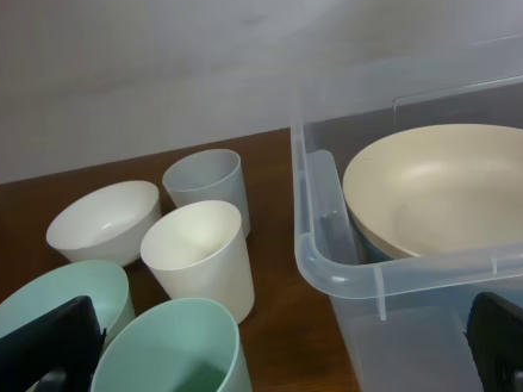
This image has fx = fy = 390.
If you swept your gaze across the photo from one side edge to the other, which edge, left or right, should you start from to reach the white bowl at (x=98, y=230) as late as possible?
right
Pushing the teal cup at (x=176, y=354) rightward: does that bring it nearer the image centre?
yes
